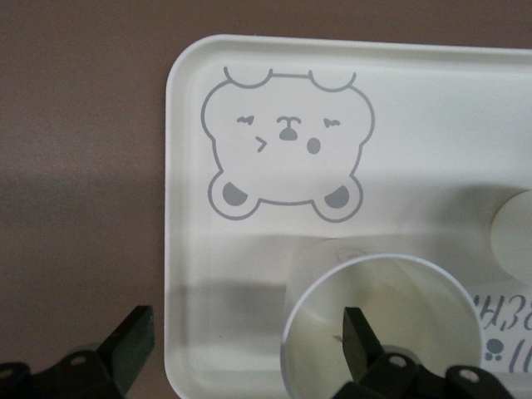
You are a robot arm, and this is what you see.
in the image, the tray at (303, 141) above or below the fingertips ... above
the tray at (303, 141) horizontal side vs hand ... right
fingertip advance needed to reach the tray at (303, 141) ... 4 centimetres
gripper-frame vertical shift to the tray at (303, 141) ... 10 centimetres up
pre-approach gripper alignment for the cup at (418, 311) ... 9 centimetres to the right, then 0 centimetres up
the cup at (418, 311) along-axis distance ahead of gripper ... 1 centimetre
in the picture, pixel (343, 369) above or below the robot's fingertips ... below
